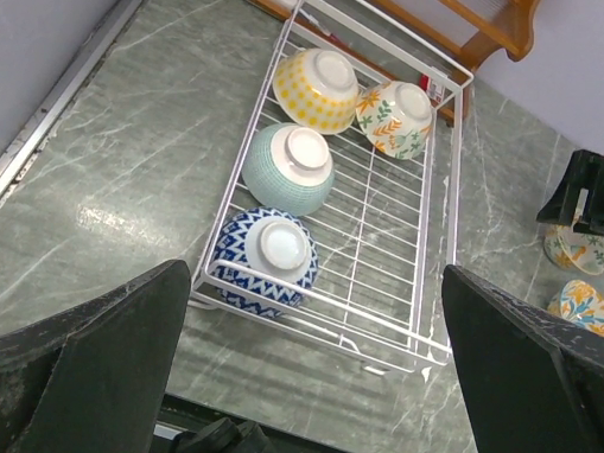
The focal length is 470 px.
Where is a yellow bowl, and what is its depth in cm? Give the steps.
Position in the image: (315, 83)
Edge pixels: (274, 91), (357, 91)
Apparent span = 357 - 274 = 83 px
Real span ≈ 10.5 cm
Distance = focal length · real span / apparent span = 470 · 10.5 / 83 = 59.5 cm
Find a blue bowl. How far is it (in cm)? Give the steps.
Position in the image: (286, 180)
Edge pixels: (247, 154), (332, 181)
Apparent span = √((332 - 247)² + (181 - 154)²) = 89 px
Real span ≈ 9.9 cm
Distance = focal length · real span / apparent span = 470 · 9.9 / 89 = 52.3 cm
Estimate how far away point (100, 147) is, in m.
0.498
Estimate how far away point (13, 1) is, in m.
0.355
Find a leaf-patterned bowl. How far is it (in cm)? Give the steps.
Position in the image: (394, 112)
Edge pixels: (357, 120), (432, 120)
Apparent span = 432 - 357 = 75 px
Real span ≈ 10.1 cm
Distance = focal length · real span / apparent span = 470 · 10.1 / 75 = 63.3 cm
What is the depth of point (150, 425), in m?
0.117
